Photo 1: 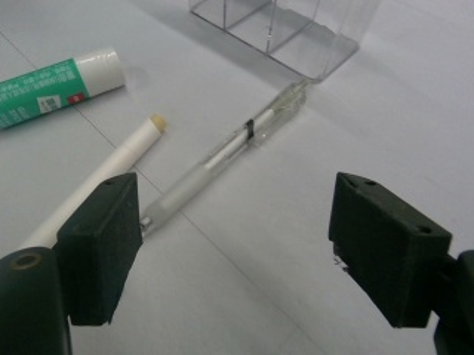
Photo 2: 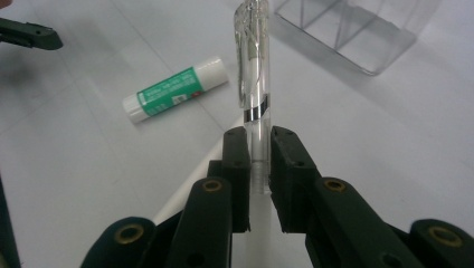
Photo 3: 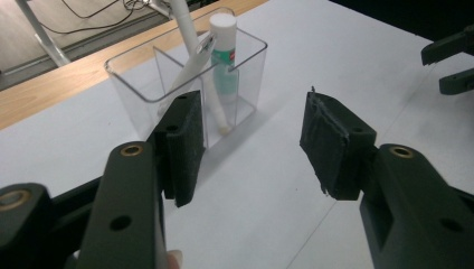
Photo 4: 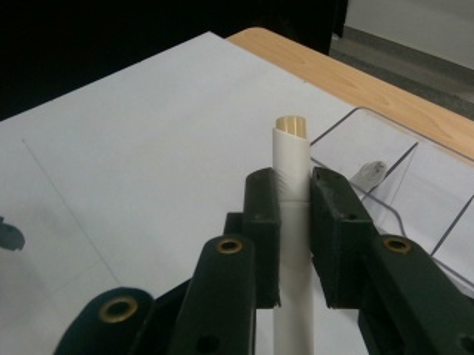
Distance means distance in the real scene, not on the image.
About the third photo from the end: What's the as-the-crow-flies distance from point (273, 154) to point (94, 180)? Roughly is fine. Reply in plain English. About 20 cm, straight-line.
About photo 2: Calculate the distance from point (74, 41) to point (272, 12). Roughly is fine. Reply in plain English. The distance is about 25 cm.
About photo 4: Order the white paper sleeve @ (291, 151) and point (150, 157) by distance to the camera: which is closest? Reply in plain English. The closer one is the white paper sleeve @ (291, 151).
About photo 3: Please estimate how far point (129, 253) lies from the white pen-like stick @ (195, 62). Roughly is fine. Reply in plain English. 14 cm
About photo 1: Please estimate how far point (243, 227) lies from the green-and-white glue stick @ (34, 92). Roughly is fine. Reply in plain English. Roughly 14 cm in a straight line.
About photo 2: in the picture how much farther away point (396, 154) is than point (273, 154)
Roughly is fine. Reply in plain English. Something like 9 cm.
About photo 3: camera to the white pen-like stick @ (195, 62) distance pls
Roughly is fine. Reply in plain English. The white pen-like stick @ (195, 62) sits about 16 cm away.
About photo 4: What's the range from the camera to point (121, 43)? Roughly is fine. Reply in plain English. Depth: 89 cm.
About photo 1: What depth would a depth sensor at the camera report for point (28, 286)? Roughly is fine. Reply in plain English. 5 cm.
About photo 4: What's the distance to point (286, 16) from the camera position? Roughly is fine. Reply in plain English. Somewhere near 137 cm.
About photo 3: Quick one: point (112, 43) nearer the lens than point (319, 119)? no
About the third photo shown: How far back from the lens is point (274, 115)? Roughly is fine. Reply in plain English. 28 cm.
